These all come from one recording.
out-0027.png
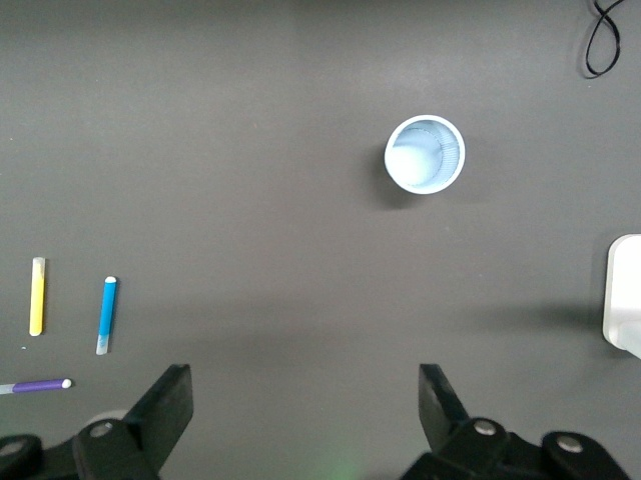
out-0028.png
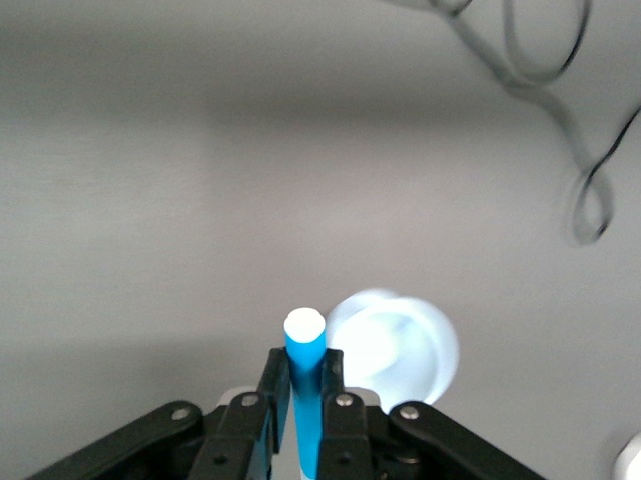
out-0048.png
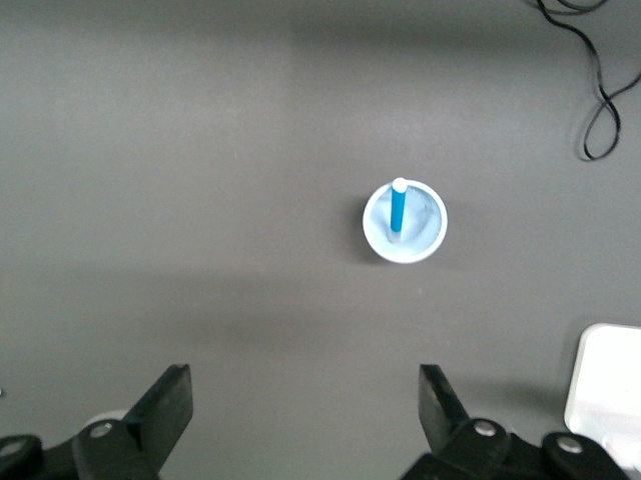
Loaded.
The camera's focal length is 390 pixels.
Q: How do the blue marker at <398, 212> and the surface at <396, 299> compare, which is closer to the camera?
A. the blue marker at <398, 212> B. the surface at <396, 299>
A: A.
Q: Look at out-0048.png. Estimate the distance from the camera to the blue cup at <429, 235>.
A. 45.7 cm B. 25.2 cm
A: A.
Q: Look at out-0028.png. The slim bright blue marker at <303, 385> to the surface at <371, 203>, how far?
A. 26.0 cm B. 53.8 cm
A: A.
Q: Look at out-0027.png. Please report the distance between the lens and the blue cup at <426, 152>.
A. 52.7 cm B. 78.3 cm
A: A.
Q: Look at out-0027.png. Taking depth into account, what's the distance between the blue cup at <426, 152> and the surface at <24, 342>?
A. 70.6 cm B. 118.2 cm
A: A.
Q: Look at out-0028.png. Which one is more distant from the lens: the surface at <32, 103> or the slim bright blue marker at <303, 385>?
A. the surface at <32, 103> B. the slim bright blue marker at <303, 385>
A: A.
